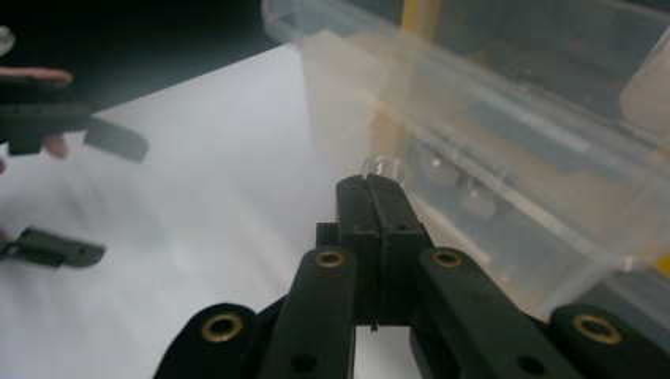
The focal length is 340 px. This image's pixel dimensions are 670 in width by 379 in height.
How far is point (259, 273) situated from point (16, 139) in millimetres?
178

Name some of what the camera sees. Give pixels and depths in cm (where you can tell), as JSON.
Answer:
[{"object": "table", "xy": [222, 158], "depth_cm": 33.8}, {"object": "clear drawer", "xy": [490, 158]}]

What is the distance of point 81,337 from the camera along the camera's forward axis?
22.8cm

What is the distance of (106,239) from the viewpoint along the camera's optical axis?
278 mm

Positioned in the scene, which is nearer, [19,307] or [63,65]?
[19,307]

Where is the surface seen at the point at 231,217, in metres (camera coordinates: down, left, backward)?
(0.024, 0.088, -0.293)

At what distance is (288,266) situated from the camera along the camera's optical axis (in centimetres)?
26.3

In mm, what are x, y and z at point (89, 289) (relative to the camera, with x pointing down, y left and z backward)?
(74, 180, -250)

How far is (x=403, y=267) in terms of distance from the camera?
0.271 ft

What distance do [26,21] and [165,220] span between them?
0.257 m

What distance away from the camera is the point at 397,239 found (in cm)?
8.2

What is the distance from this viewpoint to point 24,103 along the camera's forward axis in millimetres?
216

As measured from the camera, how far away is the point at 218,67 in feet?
1.575

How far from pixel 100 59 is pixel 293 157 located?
0.869 feet

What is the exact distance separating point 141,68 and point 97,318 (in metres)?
0.314

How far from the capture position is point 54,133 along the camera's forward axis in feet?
0.736

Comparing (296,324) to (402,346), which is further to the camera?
(402,346)
